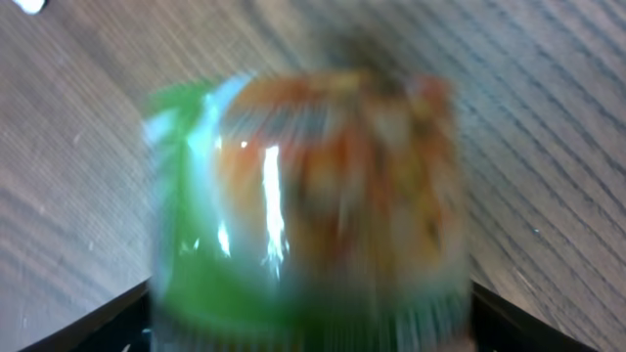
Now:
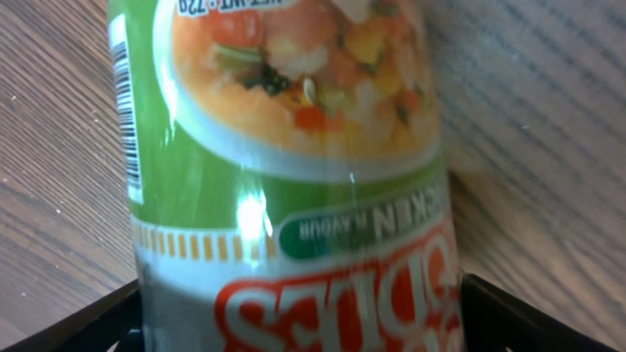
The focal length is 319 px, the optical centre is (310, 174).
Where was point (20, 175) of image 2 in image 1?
[59, 207]
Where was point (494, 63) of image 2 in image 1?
[519, 179]
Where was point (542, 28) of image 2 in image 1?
[558, 161]
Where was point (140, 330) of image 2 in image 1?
on the gripper
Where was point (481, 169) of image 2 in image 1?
[498, 259]
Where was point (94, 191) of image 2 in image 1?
[135, 232]
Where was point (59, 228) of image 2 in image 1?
[86, 261]
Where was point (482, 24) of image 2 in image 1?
[514, 150]
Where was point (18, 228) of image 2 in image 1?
[40, 256]
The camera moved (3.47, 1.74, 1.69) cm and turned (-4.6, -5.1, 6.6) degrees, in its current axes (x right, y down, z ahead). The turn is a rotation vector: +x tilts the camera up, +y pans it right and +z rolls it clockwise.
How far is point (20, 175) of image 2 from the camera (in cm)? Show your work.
Match in image 1: (59, 207)
Lens distortion: small
Corrected for the turn = (59, 207) rotated by (4.6, 5.1, -6.6) degrees = (107, 205)
Shift in x = 107 - 20 = 87 px
Pixels from centre = 107 - 310 = -203 px
Depth = (focal length × move right - pixels from centre × move ahead) / shift = (319 × 3.47 - (-203) × 1.69) / 87 = (1106.93 - (-343.07)) / 87 = 1450 / 87 = 16.7 cm
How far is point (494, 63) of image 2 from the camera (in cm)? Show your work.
Match in image 1: (519, 179)
Lens distortion: small
Corrected for the turn = (519, 179) rotated by (4.6, 5.1, -6.6) degrees = (561, 125)
Shift in x = 561 - 494 = 67 px
Pixels from centre = 561 - 310 = 251 px
Depth = (focal length × move right - pixels from centre × move ahead) / shift = (319 × 3.47 - 251 × 1.69) / 67 = (1106.93 - 424.19) / 67 = 682.74 / 67 = 10.2 cm
